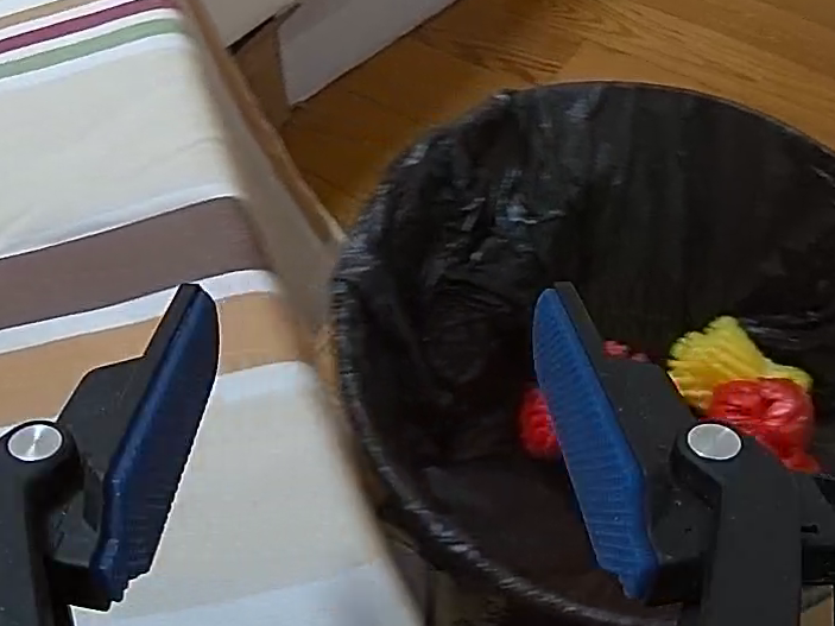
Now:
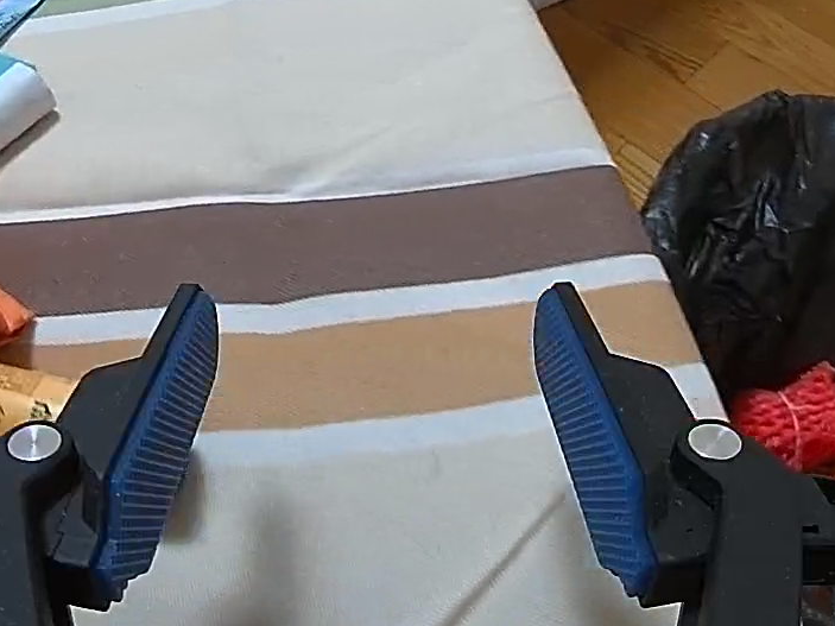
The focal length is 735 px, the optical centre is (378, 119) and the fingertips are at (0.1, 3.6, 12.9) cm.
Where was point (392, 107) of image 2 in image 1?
[57, 175]
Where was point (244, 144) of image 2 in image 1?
out of view
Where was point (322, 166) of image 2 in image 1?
[1, 232]
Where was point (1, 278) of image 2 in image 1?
out of view
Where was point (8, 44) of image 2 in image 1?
out of view
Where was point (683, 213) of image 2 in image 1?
[397, 224]
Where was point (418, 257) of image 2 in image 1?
[62, 294]
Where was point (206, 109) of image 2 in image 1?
out of view
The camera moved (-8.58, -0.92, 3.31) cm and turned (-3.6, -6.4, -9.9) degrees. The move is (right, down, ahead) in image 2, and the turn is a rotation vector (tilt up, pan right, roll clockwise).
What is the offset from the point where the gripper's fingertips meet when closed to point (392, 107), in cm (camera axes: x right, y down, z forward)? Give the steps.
In image 1: (57, 175)
Lens distortion: too large to triangulate
Depth ≈ 20.8 cm
Right of the camera = (x - centre x) × depth / focal length = (392 - 378) × 20.8 / 735 = 0.4 cm
Down from the camera = (y - centre y) × depth / focal length = (107 - 119) × 20.8 / 735 = -0.3 cm
Offset = (right, down, depth) - fingertips = (0.4, -0.3, 20.8) - (0.1, 3.6, 12.9) = (0.3, -3.9, 7.9) cm
Between the fingers? no
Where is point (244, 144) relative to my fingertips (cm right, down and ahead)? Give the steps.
In image 1: out of view, so can't triangulate
Depth ≈ 19.8 cm
Right of the camera = (x - centre x) × depth / focal length = (244 - 378) × 19.8 / 735 = -3.6 cm
Down from the camera = (y - centre y) × depth / focal length = (144 - 119) × 19.8 / 735 = 0.7 cm
Offset = (right, down, depth) - fingertips = (-3.6, 0.7, 19.8) - (0.1, 3.6, 12.9) = (-3.7, -2.9, 6.9) cm
Between the fingers? no
